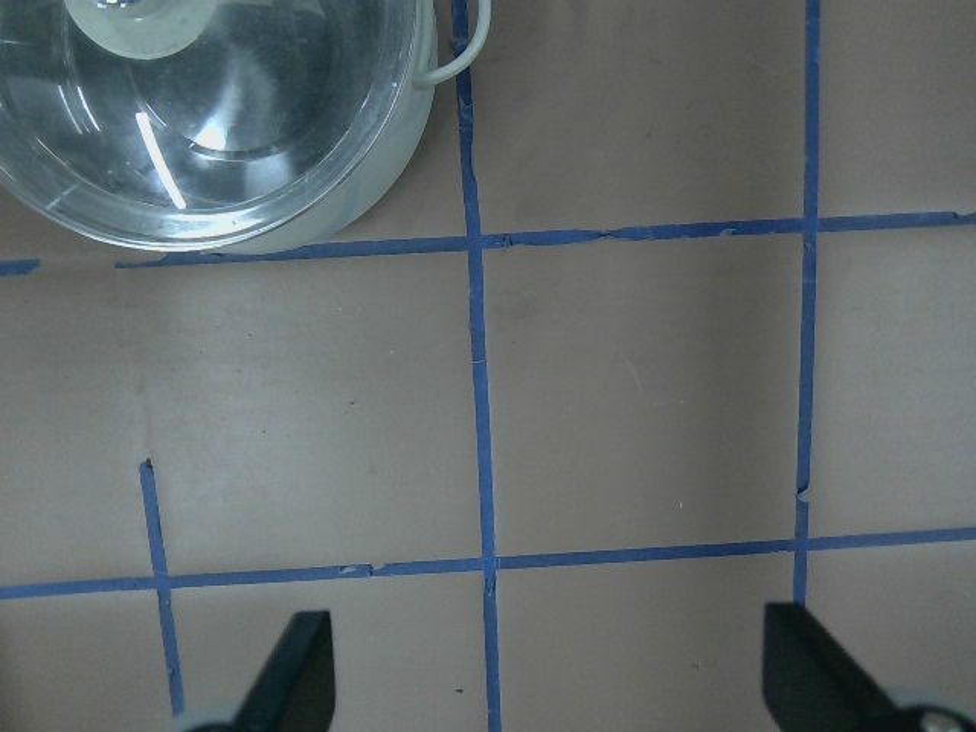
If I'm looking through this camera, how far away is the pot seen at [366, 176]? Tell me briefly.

Estimated at 39.3 cm.

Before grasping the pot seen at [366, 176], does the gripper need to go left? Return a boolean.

true

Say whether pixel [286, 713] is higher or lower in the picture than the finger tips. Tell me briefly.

Pixel [286, 713] is lower in the picture.

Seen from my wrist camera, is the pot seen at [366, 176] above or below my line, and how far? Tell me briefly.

Just 13.6 cm up.

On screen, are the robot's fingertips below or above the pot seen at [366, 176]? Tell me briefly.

In the frame, the robot's fingertips are below the pot seen at [366, 176].

